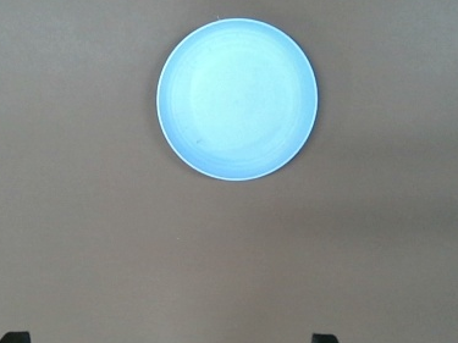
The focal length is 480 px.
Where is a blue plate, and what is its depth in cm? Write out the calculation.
Location: (236, 98)
Edge pixels: (237, 18), (237, 180)
Span in the image = 180 − 18 = 162 px
True span ≈ 19.9 cm
Depth = focal length × true span ÷ span in the image = 480 × 19.9 ÷ 162 = 59.0 cm
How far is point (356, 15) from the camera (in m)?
0.582
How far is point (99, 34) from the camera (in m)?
0.605
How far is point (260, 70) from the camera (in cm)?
59.6
